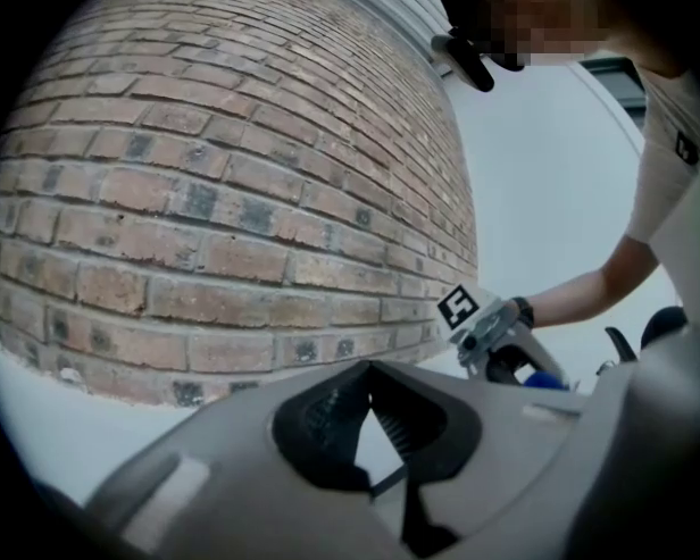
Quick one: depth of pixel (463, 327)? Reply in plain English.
18.1 centimeters, roughly.

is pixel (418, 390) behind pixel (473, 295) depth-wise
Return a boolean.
false

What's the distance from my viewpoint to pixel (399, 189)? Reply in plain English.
That's 37.4 centimeters.

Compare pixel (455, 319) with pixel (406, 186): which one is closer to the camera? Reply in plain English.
pixel (455, 319)

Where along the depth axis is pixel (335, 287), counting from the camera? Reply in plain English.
27.2 centimeters, roughly.

